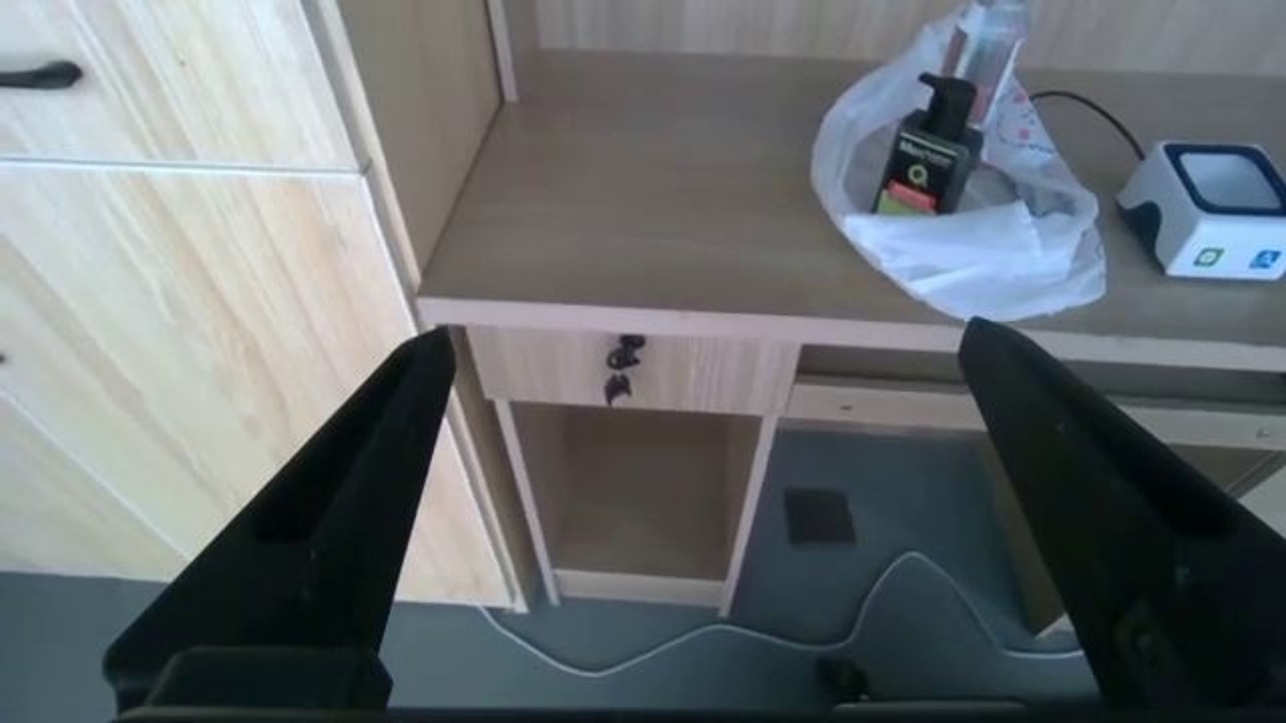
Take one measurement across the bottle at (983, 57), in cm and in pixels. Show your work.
True span ≈ 5.6 cm
Opposite edges: (949, 44), (1011, 68)
Span in pixels = sqrt((1011 - 949)^2 + (68 - 44)^2) = 66 px
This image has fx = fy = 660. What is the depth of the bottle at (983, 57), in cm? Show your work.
Distance from the camera = focal length * true span / span in pixels = 660 * 5.6 / 66 = 56.0 cm
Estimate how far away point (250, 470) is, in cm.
70.0
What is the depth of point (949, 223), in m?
0.468
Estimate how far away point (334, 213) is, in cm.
45.6
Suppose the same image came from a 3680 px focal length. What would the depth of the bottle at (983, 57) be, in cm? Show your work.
Distance from the camera = focal length * true span / span in pixels = 3680 * 5.6 / 66 = 312.2 cm
